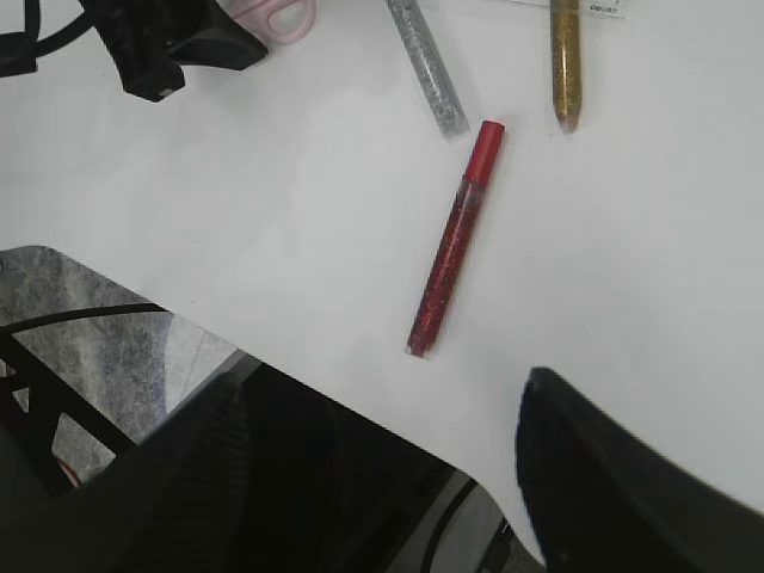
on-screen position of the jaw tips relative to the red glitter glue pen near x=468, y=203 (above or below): Below.
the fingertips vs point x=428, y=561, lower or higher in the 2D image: Higher.
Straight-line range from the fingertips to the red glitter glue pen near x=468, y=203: 19.8cm.
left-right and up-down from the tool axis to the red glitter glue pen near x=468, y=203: Right: 5.0cm, down: 2.5cm.
